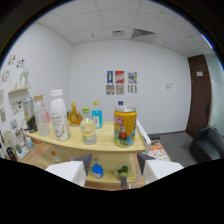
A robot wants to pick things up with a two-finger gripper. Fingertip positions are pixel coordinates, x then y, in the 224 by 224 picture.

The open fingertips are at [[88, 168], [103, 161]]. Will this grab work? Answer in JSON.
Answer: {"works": true}

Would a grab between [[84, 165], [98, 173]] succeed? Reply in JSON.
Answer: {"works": false, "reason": "misses"}

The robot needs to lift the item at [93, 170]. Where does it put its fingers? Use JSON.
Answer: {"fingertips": [[90, 166], [102, 165]]}

